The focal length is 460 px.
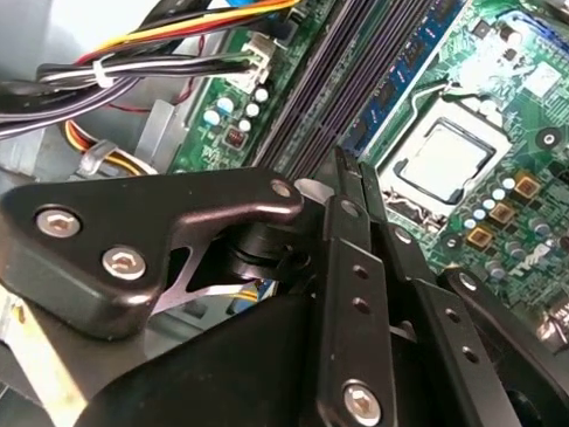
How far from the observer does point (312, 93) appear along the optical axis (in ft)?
0.711

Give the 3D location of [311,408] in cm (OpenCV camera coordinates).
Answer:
(0.4, 2.7, 6.3)

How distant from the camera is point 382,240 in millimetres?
126

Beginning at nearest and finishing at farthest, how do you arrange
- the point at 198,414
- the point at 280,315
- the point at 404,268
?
the point at 198,414
the point at 280,315
the point at 404,268

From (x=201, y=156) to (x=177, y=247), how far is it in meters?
0.159

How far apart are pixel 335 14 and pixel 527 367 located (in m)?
0.152

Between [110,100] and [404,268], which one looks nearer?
[404,268]

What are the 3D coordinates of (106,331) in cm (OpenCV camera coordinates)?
(-2.8, 1.8, 7.4)

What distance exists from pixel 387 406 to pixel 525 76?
19.2cm

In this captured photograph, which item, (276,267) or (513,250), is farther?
(513,250)

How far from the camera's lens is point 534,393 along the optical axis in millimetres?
96

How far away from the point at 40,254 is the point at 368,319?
5.4cm

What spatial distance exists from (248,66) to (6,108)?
89 millimetres

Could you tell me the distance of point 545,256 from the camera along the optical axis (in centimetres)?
25.7

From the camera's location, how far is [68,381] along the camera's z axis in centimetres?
6.8

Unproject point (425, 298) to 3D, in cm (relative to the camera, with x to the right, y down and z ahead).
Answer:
(3.0, 1.8, 9.6)

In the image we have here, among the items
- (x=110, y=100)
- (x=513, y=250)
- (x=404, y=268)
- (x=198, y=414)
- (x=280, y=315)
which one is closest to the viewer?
(x=198, y=414)

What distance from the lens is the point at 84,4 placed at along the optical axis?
230mm

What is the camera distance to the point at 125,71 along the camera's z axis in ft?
0.556

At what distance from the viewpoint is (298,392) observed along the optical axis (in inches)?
2.78

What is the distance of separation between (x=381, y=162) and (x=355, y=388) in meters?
0.179

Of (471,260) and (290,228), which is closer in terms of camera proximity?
(290,228)

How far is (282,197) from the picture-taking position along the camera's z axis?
0.381ft
